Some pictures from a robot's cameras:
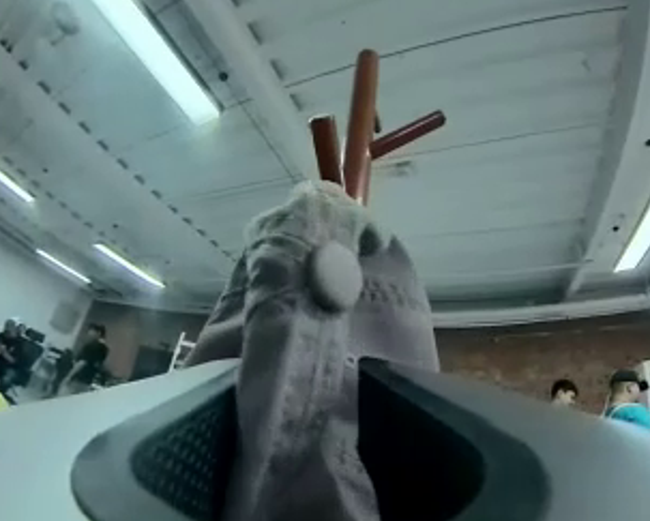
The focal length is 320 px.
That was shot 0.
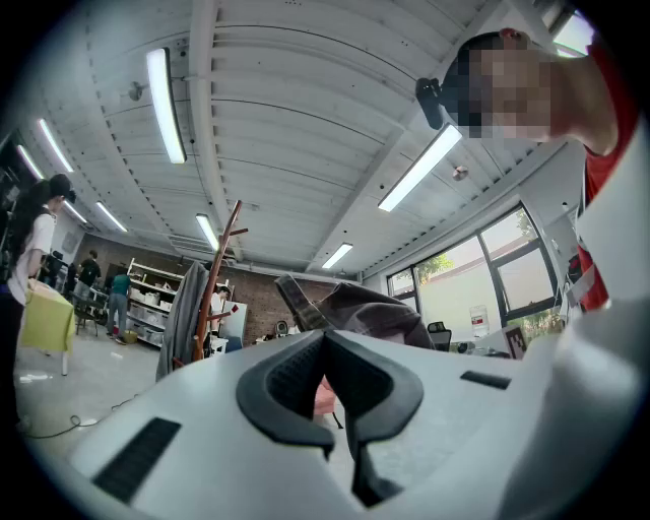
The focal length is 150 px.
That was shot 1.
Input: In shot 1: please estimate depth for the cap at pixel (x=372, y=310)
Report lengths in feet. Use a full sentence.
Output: Judging by eye, the cap at pixel (x=372, y=310) is 0.6 feet from the camera.
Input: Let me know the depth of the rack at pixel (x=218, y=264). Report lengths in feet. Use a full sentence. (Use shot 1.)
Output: The rack at pixel (x=218, y=264) sits 1.9 feet from the camera.
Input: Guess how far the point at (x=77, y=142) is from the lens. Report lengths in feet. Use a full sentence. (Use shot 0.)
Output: Looking through the camera, the point at (x=77, y=142) is about 8.0 feet away.
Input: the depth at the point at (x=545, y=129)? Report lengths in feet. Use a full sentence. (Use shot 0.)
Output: The distance from the camera to the point at (x=545, y=129) is 5.3 feet.
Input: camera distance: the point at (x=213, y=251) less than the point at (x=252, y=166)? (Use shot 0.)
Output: no
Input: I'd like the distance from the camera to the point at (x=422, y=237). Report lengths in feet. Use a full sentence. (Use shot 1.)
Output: The range from the camera to the point at (x=422, y=237) is 9.8 feet.
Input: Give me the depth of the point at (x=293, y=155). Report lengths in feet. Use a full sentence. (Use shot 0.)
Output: The camera is separated from the point at (x=293, y=155) by 6.2 feet.
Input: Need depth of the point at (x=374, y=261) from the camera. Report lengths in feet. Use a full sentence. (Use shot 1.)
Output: The depth at the point at (x=374, y=261) is 13.8 feet.
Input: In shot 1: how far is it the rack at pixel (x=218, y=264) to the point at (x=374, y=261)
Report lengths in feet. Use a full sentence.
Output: Going straight from the rack at pixel (x=218, y=264) to the point at (x=374, y=261) covers 13.4 feet.
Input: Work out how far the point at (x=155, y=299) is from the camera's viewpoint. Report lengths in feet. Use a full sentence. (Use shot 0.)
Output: Looking through the camera, the point at (x=155, y=299) is about 15.6 feet away.
